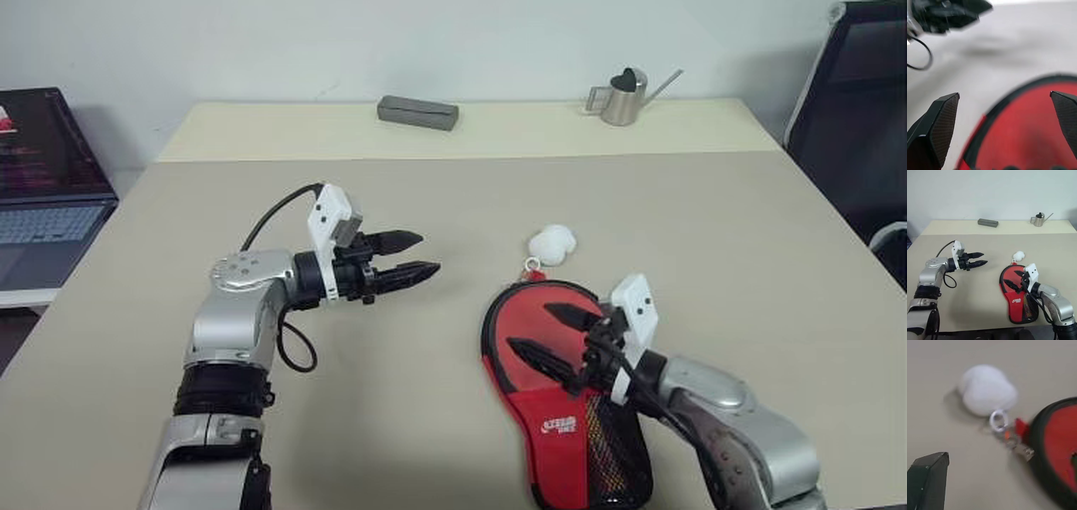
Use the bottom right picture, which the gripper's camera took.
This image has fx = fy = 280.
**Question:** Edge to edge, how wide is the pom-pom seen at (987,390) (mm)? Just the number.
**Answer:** 54

